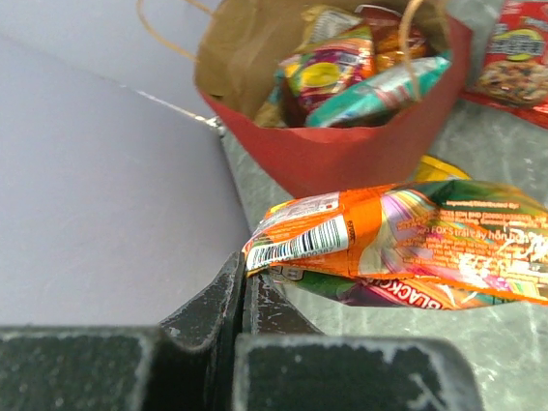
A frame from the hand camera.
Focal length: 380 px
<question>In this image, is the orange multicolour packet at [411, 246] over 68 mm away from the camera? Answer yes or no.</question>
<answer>yes</answer>
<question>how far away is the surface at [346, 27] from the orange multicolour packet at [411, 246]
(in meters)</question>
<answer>0.449 m</answer>
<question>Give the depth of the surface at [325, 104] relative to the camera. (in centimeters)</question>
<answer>42.7 cm</answer>
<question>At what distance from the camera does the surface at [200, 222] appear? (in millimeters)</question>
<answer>632 mm</answer>
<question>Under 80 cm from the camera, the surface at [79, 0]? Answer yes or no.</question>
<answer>yes</answer>
